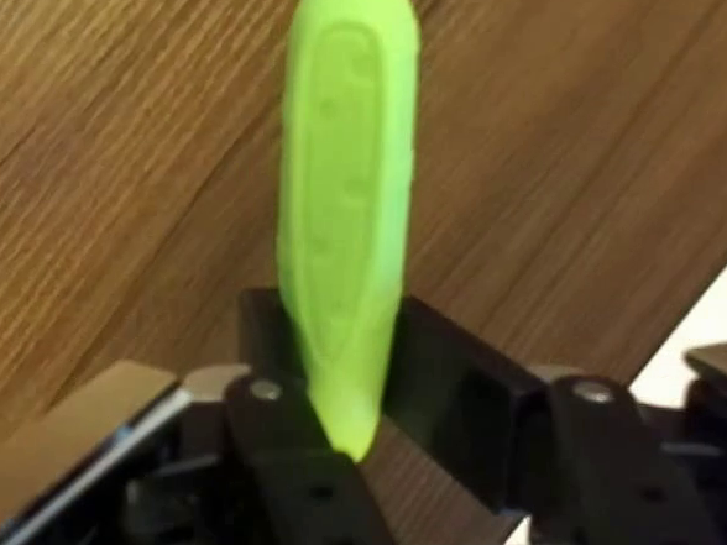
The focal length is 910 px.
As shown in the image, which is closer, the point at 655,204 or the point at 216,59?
the point at 216,59

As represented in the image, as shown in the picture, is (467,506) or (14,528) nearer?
(14,528)

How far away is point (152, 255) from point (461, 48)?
11.2 centimetres

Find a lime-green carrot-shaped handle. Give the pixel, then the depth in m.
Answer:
(349, 163), 0.147 m

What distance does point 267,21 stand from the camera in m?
0.26

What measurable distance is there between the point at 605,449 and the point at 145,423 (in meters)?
0.05

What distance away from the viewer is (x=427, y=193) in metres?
0.28

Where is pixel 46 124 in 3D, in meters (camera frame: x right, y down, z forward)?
(-0.087, -0.041, 0.239)

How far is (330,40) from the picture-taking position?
0.466ft

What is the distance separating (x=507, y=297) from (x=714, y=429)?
170mm

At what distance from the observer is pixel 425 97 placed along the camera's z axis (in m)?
0.28

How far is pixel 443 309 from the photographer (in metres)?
0.29

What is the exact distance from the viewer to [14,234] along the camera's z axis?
0.24 metres

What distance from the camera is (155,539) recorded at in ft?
0.38

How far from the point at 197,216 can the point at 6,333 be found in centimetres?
6.4

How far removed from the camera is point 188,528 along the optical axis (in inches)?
4.63

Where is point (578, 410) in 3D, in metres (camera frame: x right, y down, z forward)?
(0.026, 0.017, 0.118)

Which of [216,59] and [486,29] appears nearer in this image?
[216,59]
